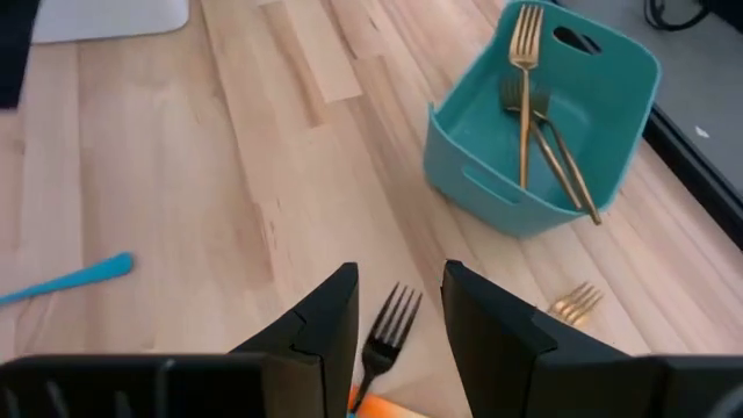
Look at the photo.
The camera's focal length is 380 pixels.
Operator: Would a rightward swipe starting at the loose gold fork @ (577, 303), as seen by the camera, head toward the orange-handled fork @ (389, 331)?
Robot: no
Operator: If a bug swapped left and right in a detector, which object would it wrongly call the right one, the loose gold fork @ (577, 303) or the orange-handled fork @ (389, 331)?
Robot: the orange-handled fork
